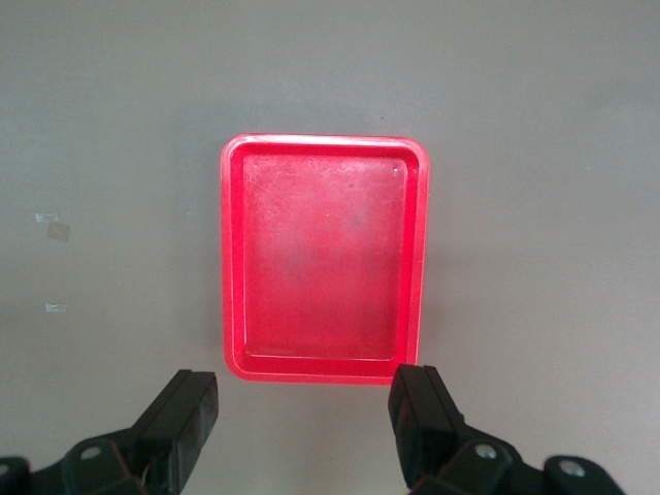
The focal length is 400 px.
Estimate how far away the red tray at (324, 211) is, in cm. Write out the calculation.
True size ≈ 33.0 cm
Edge pixels: (319, 382), (325, 136)
Size in pixels = √((325 - 319)² + (382 - 136)²) = 246 px
Depth = focal length · true size / size in pixels = 400 · 33.0 / 246 = 53.7 cm
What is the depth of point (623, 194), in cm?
52.7
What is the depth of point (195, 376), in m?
0.19
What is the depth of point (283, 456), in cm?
60.5
